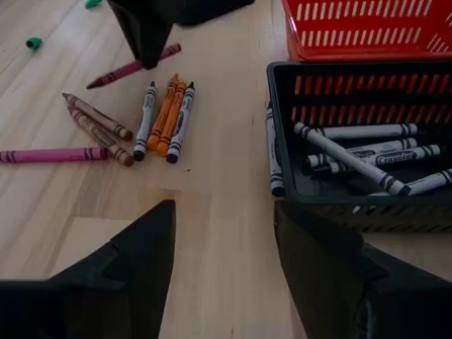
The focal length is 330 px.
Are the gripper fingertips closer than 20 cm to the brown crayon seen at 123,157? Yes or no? Yes
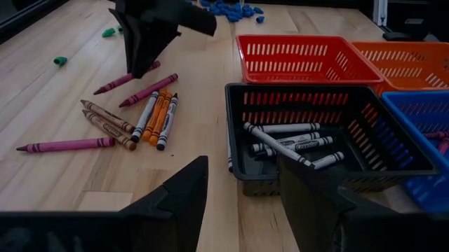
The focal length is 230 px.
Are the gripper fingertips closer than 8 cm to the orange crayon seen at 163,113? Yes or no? No
